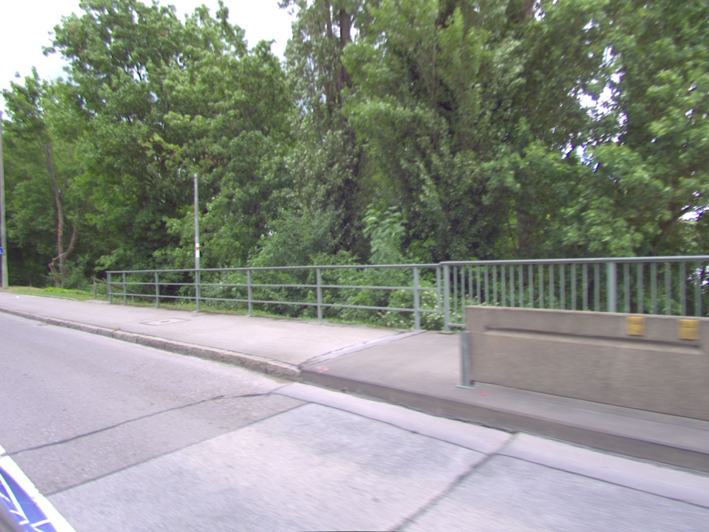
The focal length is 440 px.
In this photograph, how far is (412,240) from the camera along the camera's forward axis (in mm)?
12069

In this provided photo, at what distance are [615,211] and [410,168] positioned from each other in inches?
182

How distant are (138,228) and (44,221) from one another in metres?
14.6

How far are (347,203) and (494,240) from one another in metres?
5.69

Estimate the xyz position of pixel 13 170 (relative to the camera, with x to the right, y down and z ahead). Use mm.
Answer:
(-28730, -7849, 37322)

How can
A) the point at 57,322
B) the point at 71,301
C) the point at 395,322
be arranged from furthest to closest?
the point at 71,301
the point at 57,322
the point at 395,322

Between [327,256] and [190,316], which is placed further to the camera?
[327,256]

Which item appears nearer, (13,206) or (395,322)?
(395,322)

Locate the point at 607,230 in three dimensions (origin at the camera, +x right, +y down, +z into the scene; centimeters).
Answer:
(509, -70, 888)

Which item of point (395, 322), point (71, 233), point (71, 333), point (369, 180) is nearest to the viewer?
point (395, 322)

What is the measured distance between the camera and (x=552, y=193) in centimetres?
1069

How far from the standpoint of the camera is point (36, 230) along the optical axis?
106ft

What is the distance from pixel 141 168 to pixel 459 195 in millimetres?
19182

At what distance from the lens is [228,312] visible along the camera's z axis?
38.3 feet

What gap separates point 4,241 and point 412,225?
28.5 m

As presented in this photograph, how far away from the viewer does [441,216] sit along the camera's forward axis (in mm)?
10568

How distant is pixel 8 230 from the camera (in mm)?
31888

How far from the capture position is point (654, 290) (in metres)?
10.5

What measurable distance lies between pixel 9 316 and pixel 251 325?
10474 millimetres

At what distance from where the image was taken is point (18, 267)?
3331 centimetres

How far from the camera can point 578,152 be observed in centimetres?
890

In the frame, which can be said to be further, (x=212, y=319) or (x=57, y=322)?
(x=57, y=322)

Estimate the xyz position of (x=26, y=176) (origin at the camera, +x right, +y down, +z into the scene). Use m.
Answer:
(-27.25, -7.23, 36.80)
